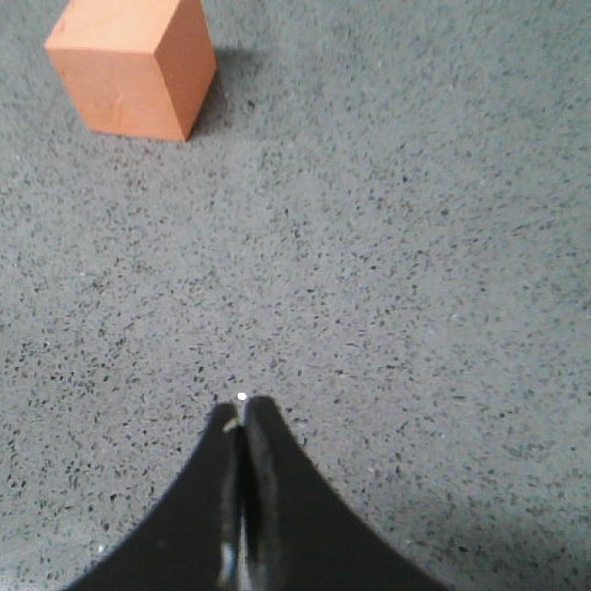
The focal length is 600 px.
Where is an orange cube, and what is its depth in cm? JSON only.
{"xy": [134, 60], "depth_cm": 29.4}
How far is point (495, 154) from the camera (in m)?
0.296
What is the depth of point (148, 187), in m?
0.326
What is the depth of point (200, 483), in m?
0.083
